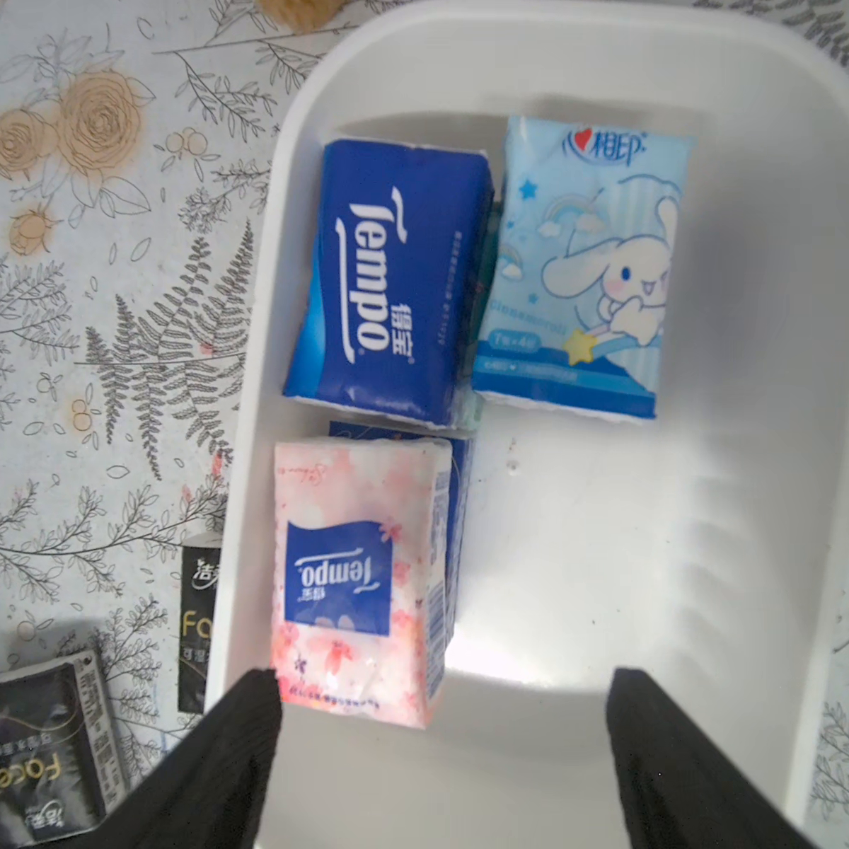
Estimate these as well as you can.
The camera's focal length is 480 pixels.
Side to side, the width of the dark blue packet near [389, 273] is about 5 centimetres.
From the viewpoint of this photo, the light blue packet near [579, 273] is 13 centimetres away.
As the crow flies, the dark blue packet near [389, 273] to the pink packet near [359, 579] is 8 centimetres.
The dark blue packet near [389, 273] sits 13 centimetres from the camera.
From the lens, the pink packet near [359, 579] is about 13 centimetres away.
